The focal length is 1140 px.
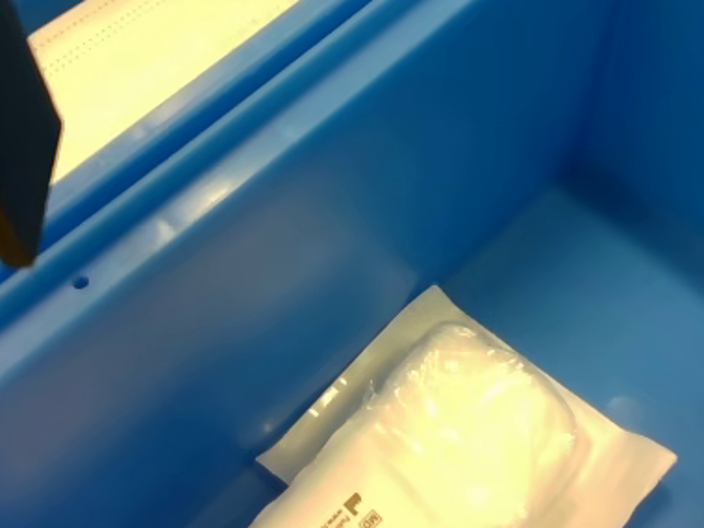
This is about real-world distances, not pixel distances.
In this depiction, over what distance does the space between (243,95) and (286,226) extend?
0.029 m

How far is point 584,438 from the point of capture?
283mm

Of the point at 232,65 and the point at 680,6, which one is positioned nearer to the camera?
the point at 232,65

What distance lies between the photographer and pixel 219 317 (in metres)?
0.231

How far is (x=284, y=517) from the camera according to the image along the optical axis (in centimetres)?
26.0

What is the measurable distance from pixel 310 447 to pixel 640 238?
11.3 cm

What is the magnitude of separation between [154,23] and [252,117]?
15.6cm

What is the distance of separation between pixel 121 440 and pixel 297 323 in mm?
49

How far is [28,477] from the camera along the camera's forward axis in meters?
0.216

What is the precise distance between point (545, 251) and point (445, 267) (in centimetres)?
3.2

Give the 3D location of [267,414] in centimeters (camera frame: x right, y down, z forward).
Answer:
(-2.1, 3.7, 28.5)

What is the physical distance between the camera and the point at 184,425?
0.831 feet

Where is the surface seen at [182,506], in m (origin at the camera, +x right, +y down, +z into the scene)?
(-0.041, 0.059, 0.282)

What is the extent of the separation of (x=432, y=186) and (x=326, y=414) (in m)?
0.068

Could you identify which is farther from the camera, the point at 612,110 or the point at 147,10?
the point at 147,10

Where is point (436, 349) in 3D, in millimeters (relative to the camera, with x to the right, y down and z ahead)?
(21, 22, 288)

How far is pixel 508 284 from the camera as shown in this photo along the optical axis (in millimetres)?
322

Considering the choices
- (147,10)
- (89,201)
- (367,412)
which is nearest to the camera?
(89,201)

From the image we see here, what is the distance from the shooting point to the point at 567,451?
272 mm

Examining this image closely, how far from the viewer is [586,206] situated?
1.090ft

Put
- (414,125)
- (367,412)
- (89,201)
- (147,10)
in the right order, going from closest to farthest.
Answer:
(89,201) < (414,125) < (367,412) < (147,10)

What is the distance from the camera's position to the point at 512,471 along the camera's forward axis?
0.872 feet

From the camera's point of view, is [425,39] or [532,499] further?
[532,499]
